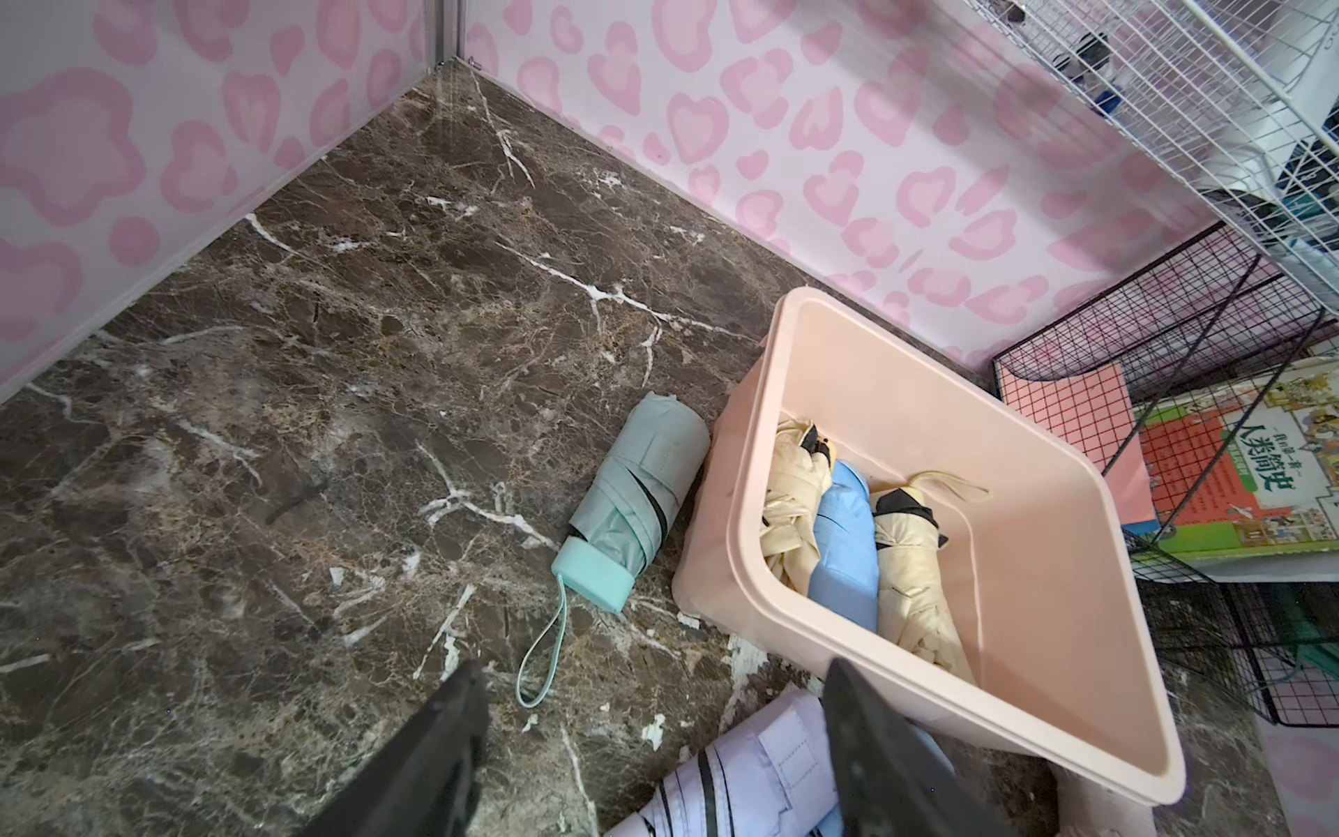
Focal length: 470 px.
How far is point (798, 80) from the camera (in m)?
0.473
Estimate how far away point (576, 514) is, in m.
0.330
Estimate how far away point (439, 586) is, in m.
0.297
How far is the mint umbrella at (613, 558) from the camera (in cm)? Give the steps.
Physical size: about 5.4 cm
Edge pixels: (569, 535), (639, 573)
Apparent size = sqrt((639 - 569)^2 + (573 - 535)^2) = 80 px
Distance from the camera = focal length * physical size / apparent size = 470 * 5.4 / 80 = 31.7 cm
